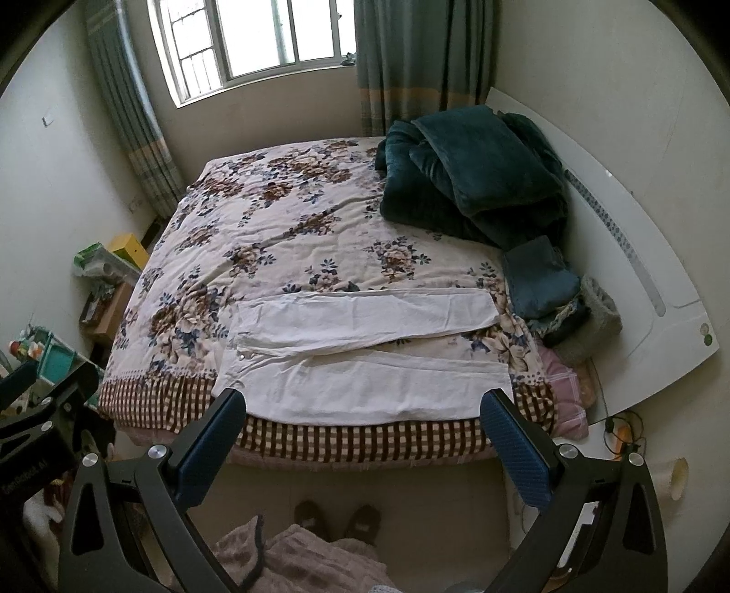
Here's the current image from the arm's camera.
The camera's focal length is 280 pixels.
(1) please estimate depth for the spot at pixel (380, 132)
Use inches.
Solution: 66.6
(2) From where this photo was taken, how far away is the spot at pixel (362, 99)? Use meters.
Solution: 1.494
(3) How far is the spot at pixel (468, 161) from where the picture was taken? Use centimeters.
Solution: 89.3
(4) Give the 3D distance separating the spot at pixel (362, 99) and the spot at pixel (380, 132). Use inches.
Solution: 11.0
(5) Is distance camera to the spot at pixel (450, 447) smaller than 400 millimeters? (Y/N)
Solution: N
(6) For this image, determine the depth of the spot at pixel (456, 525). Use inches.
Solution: 33.9
